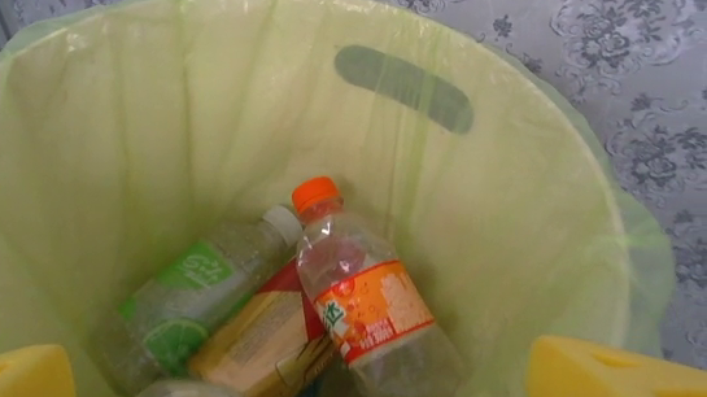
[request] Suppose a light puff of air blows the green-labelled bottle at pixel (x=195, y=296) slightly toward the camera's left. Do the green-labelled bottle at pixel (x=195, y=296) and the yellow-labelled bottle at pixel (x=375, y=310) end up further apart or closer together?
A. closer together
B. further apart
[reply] B. further apart
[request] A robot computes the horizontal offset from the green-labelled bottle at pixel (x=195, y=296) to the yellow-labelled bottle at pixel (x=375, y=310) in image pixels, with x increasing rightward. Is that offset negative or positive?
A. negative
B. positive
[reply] B. positive
